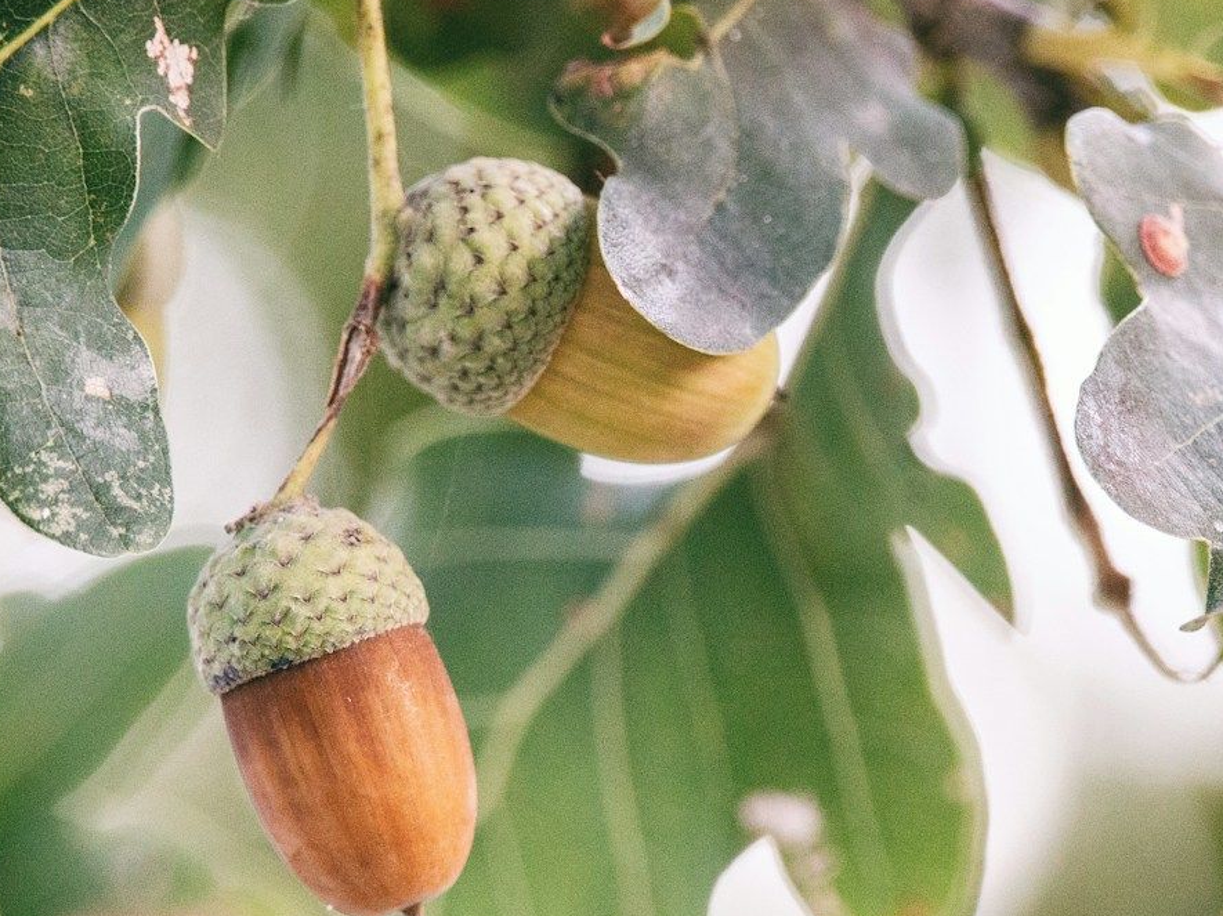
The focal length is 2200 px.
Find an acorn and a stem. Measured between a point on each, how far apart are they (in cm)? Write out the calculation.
Acorn: pixel (340, 703), depth ~ 12.2 cm
Stem: pixel (1056, 426), depth ~ 13.2 cm
Difference in the image plane ~ 4.4 cm
Depth difference = 13.2 - 12.2 = 1.0 cm
Straight-line distance = sqrt(difference in the image plane**2 + depth difference**2) = sqrt(4.4**2 + 1.0**2) = 4.5 cm
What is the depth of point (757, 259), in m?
0.123
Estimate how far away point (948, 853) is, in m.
0.186
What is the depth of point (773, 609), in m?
0.190
